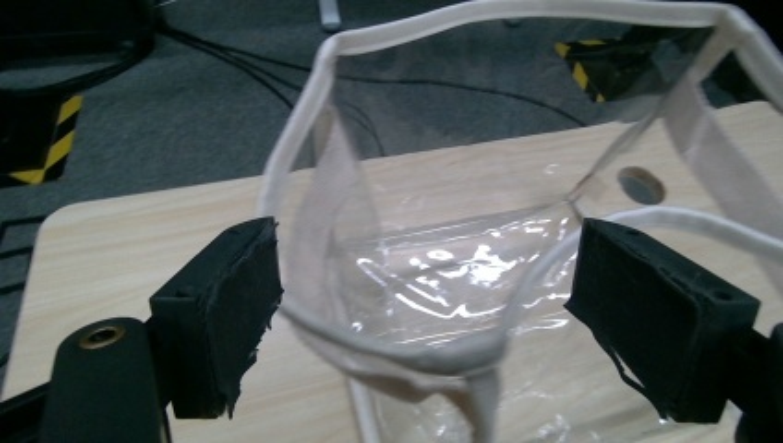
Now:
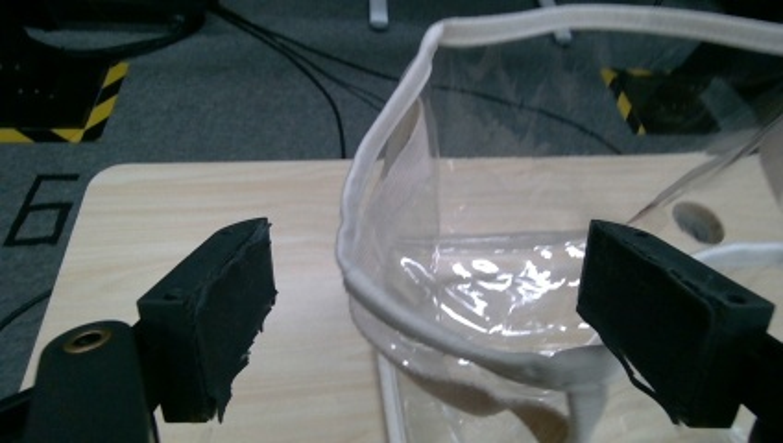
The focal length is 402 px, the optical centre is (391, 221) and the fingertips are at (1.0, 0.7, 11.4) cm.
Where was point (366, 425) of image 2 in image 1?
[340, 423]
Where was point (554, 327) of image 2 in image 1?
[512, 305]
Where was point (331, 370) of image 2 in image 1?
[300, 375]
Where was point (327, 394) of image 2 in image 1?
[299, 398]
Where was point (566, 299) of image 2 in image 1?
[523, 276]
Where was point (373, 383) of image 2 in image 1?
[341, 382]
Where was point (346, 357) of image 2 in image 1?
[311, 361]
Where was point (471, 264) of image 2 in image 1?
[427, 255]
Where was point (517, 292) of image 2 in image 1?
[475, 276]
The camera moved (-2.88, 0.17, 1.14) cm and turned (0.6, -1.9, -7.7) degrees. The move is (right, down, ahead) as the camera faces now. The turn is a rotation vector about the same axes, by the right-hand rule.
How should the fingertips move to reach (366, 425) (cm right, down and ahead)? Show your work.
In image 1: (340, 423)
Lens distortion: small
Without the rotation = (340, 423) rotated by (-0.6, 1.9, 7.7) degrees = (326, 420)
Parallax in x = 326 - 366 = -40 px
Pixels from centre = 326 - 391 = -65 px
Depth = (focal length · move right - pixels from centre · move ahead) / parallax = (402 · (-2.88) - (-65) · 1.14) / (-40) = (-1157.76 - (-74.1)) / (-40) = -1083.66 / (-40) = 27.1 cm
Right of the camera = (x - centre x) · depth / focal length = (366 - 391) · 27.1 / 402 = -1.7 cm
Down from the camera = (y - centre y) · depth / focal length = (425 - 221) · 27.1 / 402 = 13.8 cm
From the fingertips = (right, down, depth) - fingertips = (-1.7, 13.8, 27.1) - (1.0, 0.7, 11.4) = (-2.7, 13.1, 15.7) cm
Between the fingers? no
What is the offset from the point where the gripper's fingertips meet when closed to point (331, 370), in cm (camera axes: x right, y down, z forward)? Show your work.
In image 1: (300, 375)
Lens distortion: small
Without the rotation = (300, 375) rotated by (-0.6, 1.9, 7.7) degrees = (294, 366)
Parallax in x = 294 - 331 = -37 px
Pixels from centre = 294 - 391 = -97 px
Depth = (focal length · move right - pixels from centre · move ahead) / parallax = (402 · (-2.88) - (-97) · 1.14) / (-37) = (-1157.76 - (-110.58)) / (-37) = -1047.18 / (-37) = 28.3 cm
Right of the camera = (x - centre x) · depth / focal length = (331 - 391) · 28.3 / 402 = -4.2 cm
Down from the camera = (y - centre y) · depth / focal length = (370 - 221) · 28.3 / 402 = 10.5 cm
From the fingertips = (right, down, depth) - fingertips = (-4.2, 10.5, 28.3) - (1.0, 0.7, 11.4) = (-5.2, 9.8, 16.9) cm
Between the fingers? no
